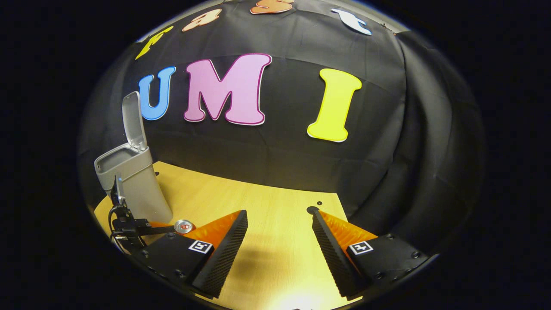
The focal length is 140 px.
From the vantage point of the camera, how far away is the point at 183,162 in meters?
0.620

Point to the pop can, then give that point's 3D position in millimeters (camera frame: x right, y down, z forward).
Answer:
(184, 226), at (-235, 194, 248)

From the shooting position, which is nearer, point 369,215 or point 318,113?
point 318,113

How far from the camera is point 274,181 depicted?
2.049ft

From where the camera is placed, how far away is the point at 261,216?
45.9cm

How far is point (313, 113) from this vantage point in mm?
444

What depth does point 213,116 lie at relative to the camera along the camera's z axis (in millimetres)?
461

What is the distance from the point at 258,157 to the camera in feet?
1.834

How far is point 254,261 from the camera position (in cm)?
27.6

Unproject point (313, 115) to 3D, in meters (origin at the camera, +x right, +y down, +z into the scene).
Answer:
(0.127, -0.172, 0.448)

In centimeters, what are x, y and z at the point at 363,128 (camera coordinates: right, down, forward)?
(34.4, -13.5, 45.8)

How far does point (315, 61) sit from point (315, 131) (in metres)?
0.295

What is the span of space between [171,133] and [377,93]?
938 millimetres

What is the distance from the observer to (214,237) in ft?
0.277

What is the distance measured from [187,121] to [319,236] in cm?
62.5

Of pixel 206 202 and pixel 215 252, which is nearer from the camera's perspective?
pixel 215 252

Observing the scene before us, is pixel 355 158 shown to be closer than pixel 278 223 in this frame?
No

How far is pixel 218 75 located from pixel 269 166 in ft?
1.515
